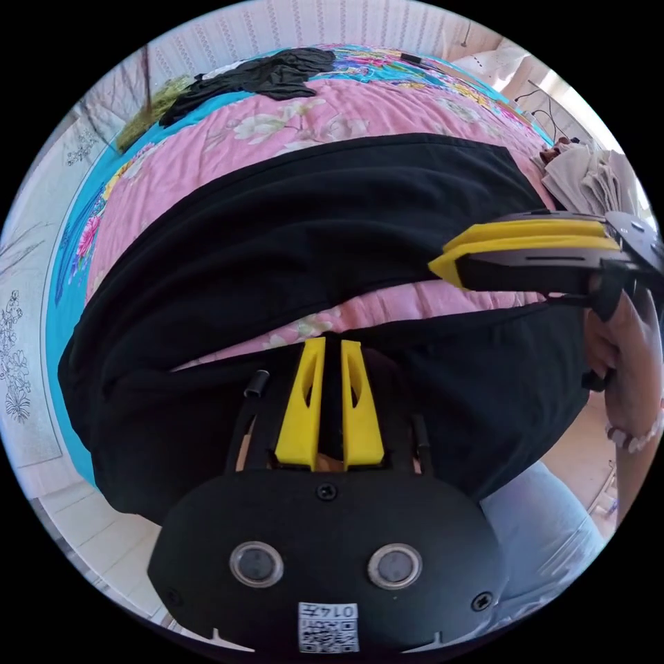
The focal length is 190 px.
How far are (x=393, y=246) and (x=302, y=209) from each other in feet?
0.329

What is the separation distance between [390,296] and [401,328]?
0.109 ft

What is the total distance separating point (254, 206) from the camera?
0.542 feet

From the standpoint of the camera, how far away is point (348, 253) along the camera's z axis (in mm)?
179

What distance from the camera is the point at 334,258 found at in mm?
179

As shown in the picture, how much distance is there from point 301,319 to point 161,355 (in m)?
0.162

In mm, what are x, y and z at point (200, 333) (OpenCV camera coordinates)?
(-133, -6, 166)

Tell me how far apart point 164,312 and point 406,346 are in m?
0.256

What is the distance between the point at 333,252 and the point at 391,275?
0.062m

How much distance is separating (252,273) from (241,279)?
13 millimetres

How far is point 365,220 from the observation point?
0.574ft

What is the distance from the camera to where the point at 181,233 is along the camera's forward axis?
156mm

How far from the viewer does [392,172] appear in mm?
179

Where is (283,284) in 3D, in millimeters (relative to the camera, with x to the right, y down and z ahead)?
(-48, -51, 176)

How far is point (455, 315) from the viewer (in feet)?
0.615

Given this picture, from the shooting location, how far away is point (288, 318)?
6.93 inches

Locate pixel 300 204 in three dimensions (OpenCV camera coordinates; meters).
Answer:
(-0.036, -0.139, 0.173)

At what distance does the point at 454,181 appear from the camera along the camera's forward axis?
0.621 ft
